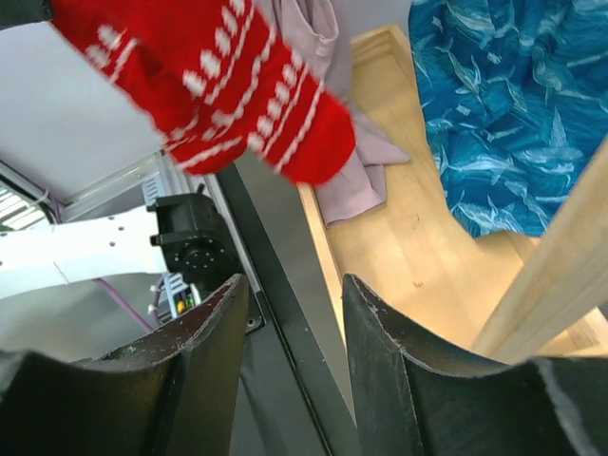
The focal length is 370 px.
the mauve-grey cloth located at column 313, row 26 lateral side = right
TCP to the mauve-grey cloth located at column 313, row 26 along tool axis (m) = 0.40
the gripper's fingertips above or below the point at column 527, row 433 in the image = above
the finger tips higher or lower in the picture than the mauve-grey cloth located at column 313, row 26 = lower
